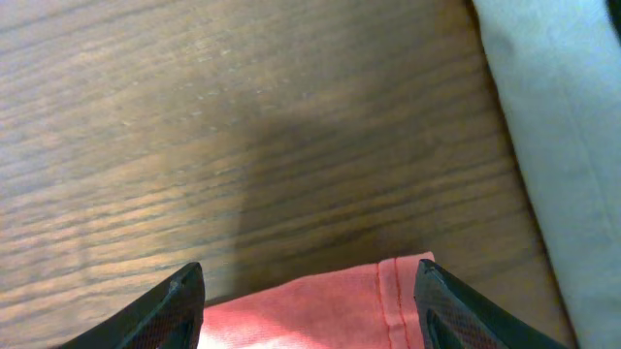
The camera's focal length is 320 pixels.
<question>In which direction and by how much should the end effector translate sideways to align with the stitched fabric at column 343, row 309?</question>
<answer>1.3cm to the right</answer>
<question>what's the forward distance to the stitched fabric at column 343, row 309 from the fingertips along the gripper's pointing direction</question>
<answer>0.9cm</answer>
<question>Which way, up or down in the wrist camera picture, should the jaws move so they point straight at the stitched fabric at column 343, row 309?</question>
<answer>Down</answer>
